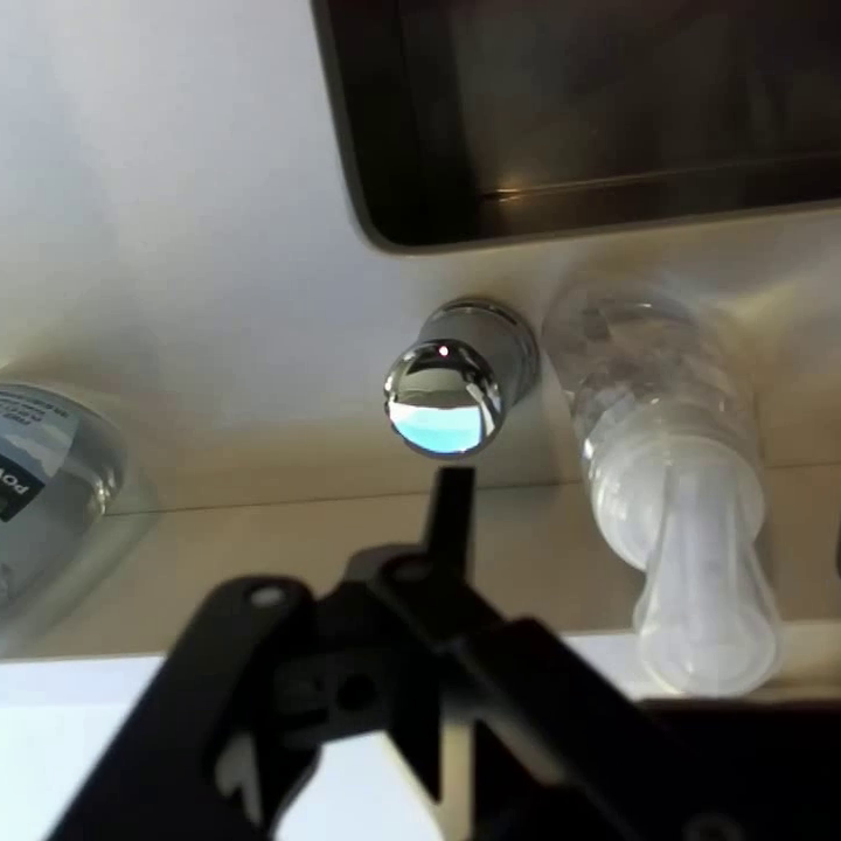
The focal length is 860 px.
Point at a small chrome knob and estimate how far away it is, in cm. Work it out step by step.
Position in the image: (460, 377)
Edges: (414, 343), (506, 413)
Span in pixels = √((506 − 414)² + (413 − 343)²) = 116 px
Actual span ≈ 3.7 cm
Depth = focal length × actual span / span in pixels = 860 × 3.7 / 116 = 27.4 cm
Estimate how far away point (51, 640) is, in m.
0.29
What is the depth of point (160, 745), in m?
0.09
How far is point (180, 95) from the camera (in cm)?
30.2
